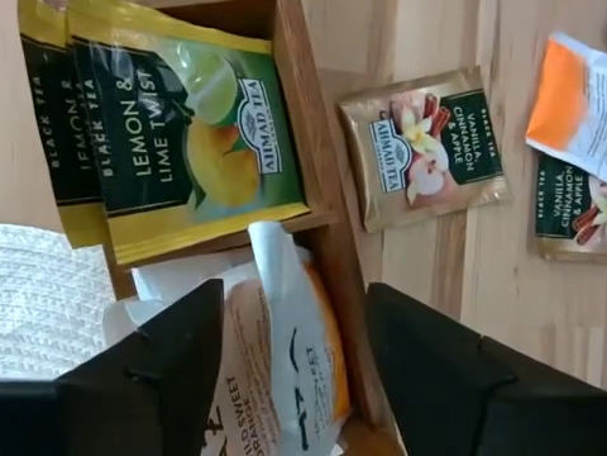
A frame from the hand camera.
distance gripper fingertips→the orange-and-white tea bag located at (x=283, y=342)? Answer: around 0.6 in
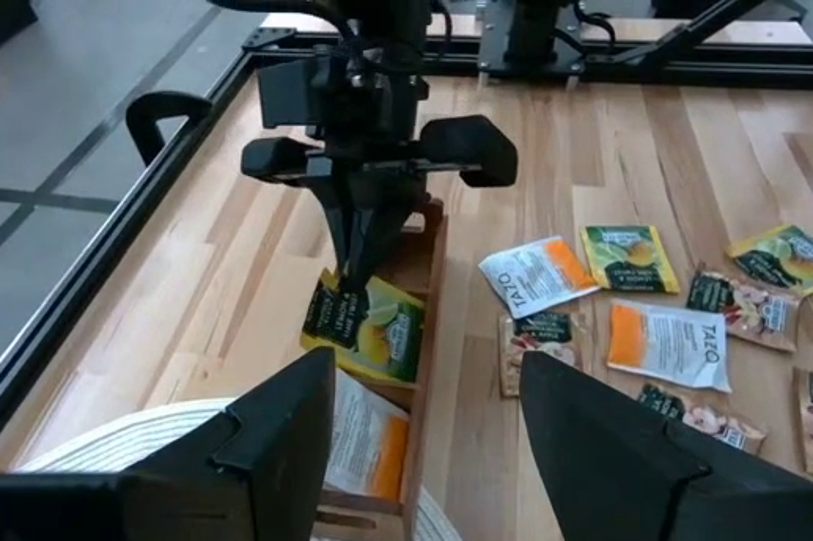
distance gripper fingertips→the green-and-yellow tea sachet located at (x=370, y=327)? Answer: around 9.1 in
